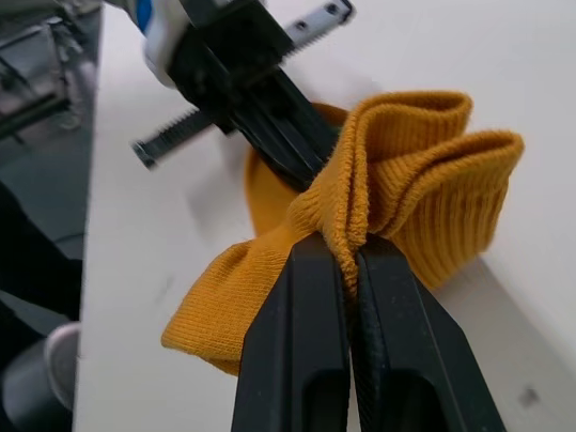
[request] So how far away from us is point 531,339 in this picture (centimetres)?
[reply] 14.0
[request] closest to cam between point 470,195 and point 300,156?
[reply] point 470,195
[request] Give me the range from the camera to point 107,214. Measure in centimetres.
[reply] 23.7
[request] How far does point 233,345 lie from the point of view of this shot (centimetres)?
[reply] 10.6
